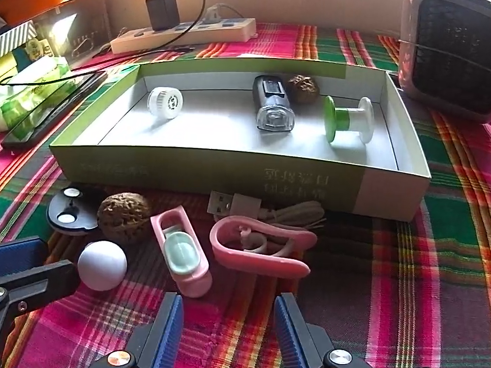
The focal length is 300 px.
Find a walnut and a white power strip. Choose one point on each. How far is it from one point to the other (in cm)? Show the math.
Walnut: pixel (124, 214), depth: about 14.7 cm
White power strip: pixel (237, 29), depth: about 37.1 cm
Difference across the image: about 29.3 cm
Depth difference = 37.1 - 14.7 = 22.4 cm
Total distance = sqrt(difference across the image^2 + depth difference^2) = sqrt(29.3^2 + 22.4^2) = 36.9 cm
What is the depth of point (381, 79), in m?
0.212
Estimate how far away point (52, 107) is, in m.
0.309
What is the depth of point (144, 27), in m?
0.541
